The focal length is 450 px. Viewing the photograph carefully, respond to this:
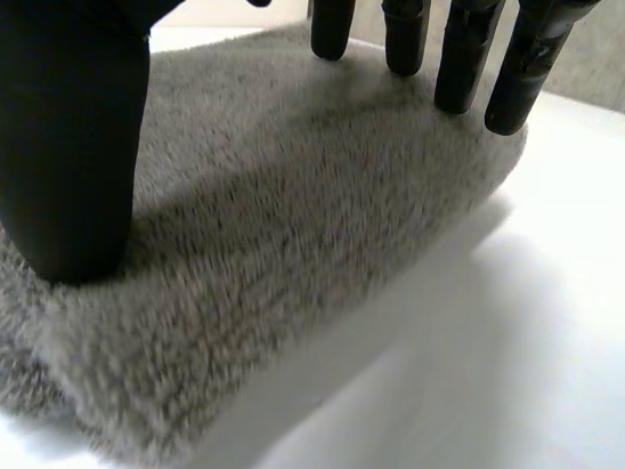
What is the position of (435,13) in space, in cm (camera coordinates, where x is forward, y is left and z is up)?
(68.0, -18.8, 33.9)

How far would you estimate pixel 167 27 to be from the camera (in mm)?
671

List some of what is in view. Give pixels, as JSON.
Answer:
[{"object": "towel", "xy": [298, 210]}]

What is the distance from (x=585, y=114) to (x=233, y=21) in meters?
0.55

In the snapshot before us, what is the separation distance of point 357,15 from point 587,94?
40.9 centimetres

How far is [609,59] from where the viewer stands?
53.4 cm

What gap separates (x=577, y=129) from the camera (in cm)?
45.0

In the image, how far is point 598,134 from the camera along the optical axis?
0.45m

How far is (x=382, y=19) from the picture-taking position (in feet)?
2.46

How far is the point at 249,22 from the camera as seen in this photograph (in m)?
0.77

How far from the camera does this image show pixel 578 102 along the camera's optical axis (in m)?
0.57

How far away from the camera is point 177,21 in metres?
0.68

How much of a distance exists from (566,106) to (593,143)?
14.2cm

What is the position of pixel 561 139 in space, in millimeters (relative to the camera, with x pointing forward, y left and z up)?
(409, -230, 88)
